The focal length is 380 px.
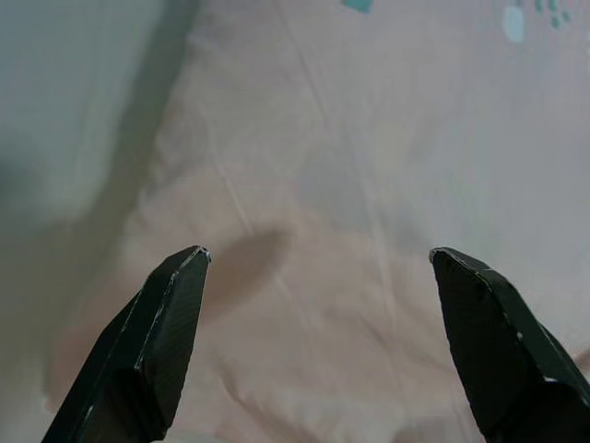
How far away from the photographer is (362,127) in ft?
0.573

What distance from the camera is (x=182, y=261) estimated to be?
94 mm

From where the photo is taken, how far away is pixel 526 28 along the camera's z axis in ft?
0.719

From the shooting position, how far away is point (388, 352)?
0.650 feet

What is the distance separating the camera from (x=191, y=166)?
0.564ft

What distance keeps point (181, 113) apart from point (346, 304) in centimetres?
12.2

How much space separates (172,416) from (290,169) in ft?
0.371

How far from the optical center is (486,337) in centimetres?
8.0

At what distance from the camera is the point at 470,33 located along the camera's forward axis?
0.201 m

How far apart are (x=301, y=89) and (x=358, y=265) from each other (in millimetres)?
86

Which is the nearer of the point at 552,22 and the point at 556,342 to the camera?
the point at 556,342

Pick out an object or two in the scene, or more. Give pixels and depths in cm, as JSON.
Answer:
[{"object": "pale pink pillow", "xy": [369, 185], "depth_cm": 17.3}]

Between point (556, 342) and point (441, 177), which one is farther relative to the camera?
point (441, 177)

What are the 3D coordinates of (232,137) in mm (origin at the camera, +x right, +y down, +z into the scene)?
(-29, -38, 171)

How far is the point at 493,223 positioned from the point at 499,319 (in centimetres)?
12.9

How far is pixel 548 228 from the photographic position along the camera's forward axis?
7.98 inches

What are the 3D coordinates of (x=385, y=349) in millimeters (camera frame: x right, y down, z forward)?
(46, 67, 197)

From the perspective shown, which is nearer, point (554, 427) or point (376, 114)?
point (554, 427)
